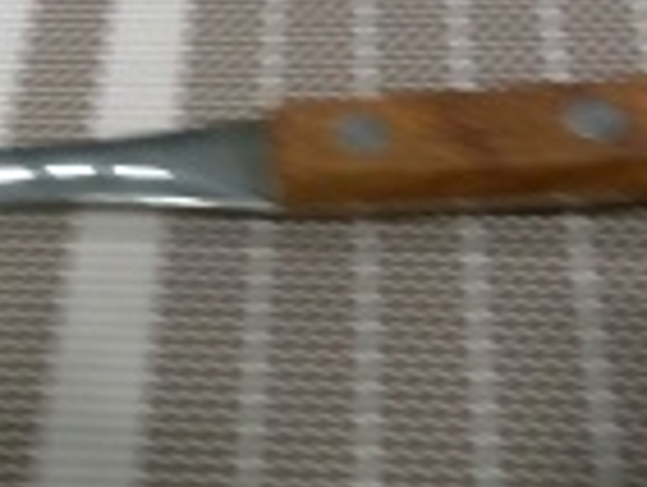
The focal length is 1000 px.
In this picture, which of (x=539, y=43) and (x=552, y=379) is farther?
(x=539, y=43)

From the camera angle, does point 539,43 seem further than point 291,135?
Yes

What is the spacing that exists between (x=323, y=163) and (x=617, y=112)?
34 mm

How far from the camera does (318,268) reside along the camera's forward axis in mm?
120

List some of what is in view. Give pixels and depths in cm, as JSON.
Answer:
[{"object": "striped placemat", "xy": [318, 443], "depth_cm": 10.9}, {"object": "fork", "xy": [181, 158], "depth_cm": 12.1}]

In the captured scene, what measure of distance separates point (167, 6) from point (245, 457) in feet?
0.219

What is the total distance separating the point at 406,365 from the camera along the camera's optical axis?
11.4 centimetres

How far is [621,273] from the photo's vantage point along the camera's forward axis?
12.2 centimetres

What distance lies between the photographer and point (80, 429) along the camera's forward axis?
108 millimetres

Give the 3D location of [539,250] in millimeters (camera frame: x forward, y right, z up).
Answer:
(123, 25, -1)

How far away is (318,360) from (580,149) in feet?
0.125

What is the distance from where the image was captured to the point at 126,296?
0.116 m

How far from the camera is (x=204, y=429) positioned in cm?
10.9

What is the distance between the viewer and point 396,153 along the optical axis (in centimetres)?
11.6

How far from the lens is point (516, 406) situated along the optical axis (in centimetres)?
11.3

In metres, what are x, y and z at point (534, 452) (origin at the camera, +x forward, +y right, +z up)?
(0.110, 0.022, -0.022)
